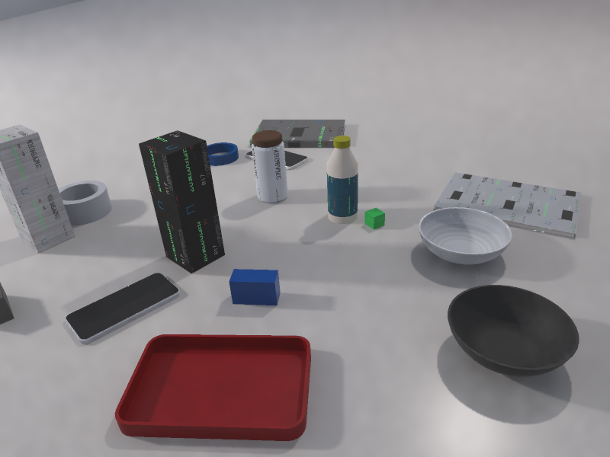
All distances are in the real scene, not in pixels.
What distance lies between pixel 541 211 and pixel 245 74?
1380 mm

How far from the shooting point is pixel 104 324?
2.273 feet

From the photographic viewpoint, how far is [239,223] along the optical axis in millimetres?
933

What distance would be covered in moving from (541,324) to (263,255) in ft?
1.45

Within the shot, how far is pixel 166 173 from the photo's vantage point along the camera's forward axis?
71.1 centimetres

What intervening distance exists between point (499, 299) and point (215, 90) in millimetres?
1388

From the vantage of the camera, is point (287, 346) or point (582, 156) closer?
point (287, 346)

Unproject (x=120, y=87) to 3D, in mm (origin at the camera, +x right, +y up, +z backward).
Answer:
(-717, 549, -1867)

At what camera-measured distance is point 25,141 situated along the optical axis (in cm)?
80.0

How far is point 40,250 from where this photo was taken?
0.88 m

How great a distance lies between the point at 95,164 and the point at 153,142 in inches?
22.36

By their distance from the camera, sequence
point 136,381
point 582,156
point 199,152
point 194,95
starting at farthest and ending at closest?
1. point 194,95
2. point 582,156
3. point 199,152
4. point 136,381

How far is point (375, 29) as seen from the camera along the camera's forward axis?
104.99 inches

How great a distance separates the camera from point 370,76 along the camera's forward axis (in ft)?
5.96

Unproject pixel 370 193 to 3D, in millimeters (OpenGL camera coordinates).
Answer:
(139, 75, -1014)

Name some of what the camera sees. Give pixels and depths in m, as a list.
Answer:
- bottle [342, 183]: 0.867 m
- jar [269, 166]: 0.947 m
- tray [219, 388]: 0.590 m

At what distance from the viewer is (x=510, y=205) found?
92.2 cm
